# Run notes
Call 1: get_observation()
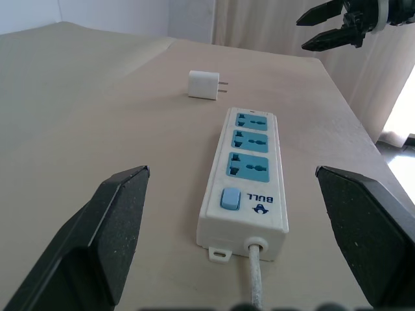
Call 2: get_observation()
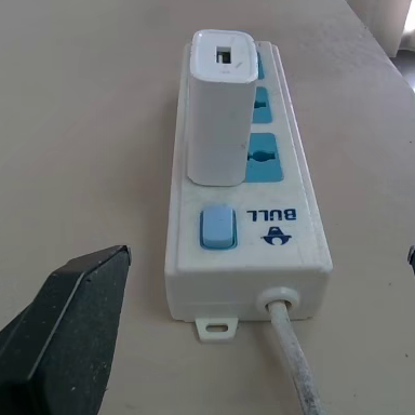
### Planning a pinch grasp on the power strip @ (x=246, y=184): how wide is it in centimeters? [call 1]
about 5.6 centimeters

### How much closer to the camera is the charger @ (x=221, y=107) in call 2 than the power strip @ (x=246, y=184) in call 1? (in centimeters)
4.5 centimeters

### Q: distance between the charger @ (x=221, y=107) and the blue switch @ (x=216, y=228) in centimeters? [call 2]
about 4.1 centimeters

